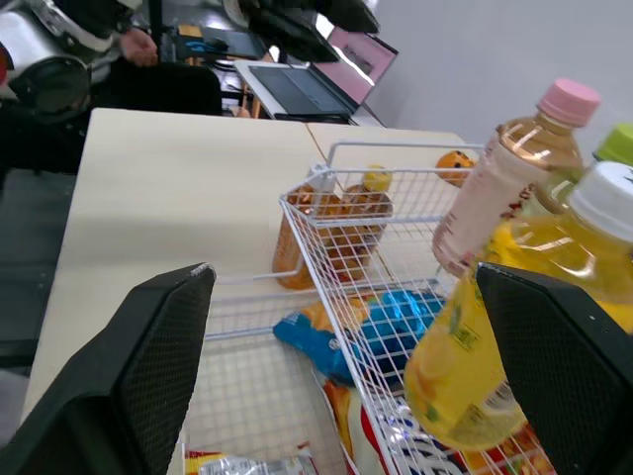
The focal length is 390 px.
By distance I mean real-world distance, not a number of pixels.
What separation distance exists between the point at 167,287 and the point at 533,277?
0.078m

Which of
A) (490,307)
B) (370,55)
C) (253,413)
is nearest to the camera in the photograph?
(490,307)

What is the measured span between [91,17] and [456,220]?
0.339 m

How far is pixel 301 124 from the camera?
76.5 centimetres

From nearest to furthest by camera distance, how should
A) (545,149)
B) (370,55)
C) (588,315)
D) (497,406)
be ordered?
(588,315) → (497,406) → (545,149) → (370,55)

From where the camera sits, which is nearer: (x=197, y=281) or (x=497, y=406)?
(x=197, y=281)

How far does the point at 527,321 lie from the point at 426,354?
0.426ft

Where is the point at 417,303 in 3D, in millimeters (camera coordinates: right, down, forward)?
(87, 57, 344)

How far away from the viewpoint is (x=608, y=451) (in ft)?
0.200

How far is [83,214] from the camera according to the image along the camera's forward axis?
46.6 cm

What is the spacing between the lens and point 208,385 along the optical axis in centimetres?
34.9

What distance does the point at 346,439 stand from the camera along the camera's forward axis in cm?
29.5

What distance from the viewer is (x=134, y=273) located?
0.418 meters

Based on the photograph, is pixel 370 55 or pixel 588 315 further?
pixel 370 55

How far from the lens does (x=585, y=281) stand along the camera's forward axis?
5.53 inches

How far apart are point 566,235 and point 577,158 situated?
133 millimetres

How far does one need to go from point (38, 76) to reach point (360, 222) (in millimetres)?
295

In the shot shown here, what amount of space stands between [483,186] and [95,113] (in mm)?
637

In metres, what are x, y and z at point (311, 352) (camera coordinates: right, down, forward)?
(-0.007, 0.098, 0.335)

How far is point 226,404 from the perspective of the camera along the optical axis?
0.340 metres

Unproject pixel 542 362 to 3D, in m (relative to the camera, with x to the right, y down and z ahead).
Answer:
(0.044, 0.024, 0.076)

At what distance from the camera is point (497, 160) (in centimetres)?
25.5
